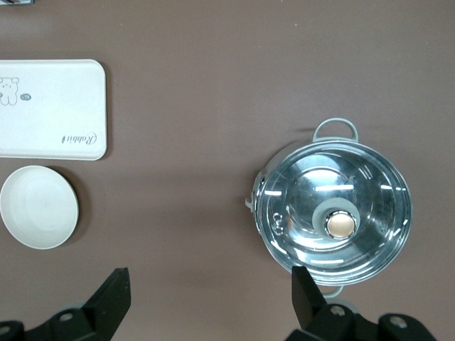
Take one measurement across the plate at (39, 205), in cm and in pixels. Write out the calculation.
True size ≈ 19.9 cm
Opposite edges: (39, 165), (39, 249)
Size in the image = 249 − 165 = 84 px
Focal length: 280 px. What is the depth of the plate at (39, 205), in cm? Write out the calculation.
Depth = focal length × true size ÷ size in the image = 280 × 19.9 ÷ 84 = 66.3 cm
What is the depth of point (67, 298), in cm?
67.7
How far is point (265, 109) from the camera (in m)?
0.568
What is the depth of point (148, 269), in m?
0.641
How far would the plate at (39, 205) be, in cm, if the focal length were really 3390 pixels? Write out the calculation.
Depth = focal length × true size ÷ size in the image = 3390 × 19.9 ÷ 84 = 803.1 cm
